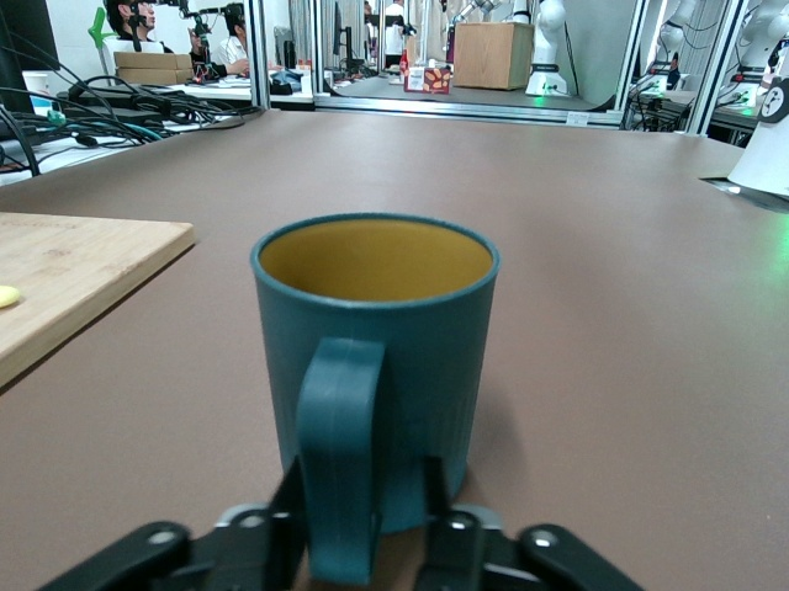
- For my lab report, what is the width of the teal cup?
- Approx. 6.3 centimetres
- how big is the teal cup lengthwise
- Approx. 10.9 centimetres
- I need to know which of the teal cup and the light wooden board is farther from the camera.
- The light wooden board
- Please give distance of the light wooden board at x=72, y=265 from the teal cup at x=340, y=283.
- Approx. 25.6 centimetres
